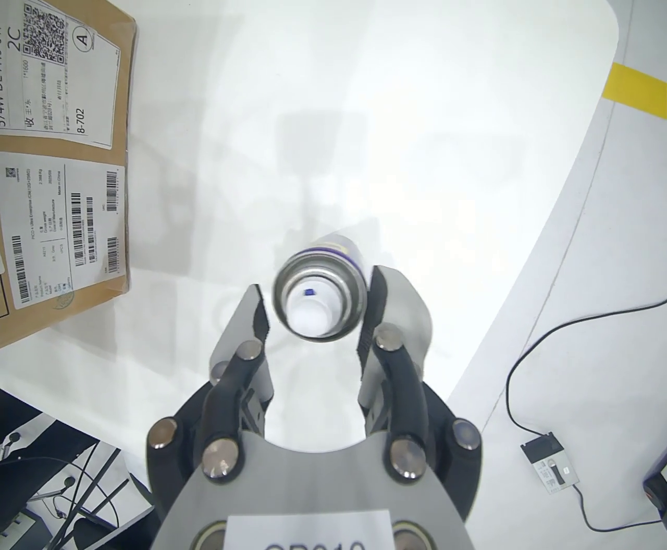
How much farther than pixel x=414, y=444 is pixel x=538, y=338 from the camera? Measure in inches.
28.3
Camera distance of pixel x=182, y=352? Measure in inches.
10.5
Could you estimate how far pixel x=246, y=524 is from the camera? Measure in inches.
2.0
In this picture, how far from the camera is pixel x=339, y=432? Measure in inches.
10.6
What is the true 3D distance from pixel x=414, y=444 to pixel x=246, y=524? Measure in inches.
1.6
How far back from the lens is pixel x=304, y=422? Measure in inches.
10.7
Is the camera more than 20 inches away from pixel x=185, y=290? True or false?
False.
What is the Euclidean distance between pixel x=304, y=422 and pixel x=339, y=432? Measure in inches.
1.5
